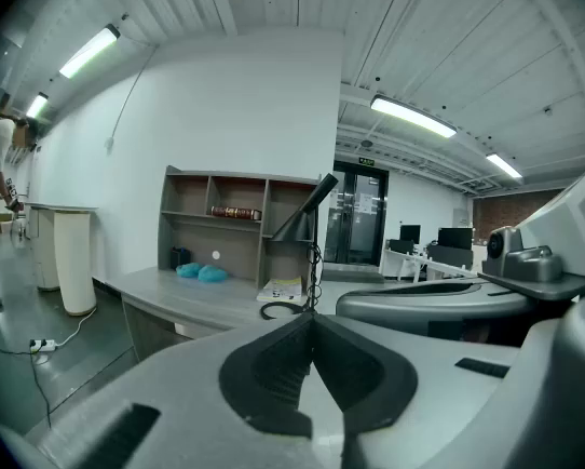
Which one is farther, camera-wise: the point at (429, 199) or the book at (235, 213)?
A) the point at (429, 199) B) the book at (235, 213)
A
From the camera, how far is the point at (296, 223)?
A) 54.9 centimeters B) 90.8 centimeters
A
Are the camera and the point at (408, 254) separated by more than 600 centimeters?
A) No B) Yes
A
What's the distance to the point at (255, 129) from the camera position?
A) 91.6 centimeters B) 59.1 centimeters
A
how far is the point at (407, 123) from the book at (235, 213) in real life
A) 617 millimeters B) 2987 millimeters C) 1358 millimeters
B
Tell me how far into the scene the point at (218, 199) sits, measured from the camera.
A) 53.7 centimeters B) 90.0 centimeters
B
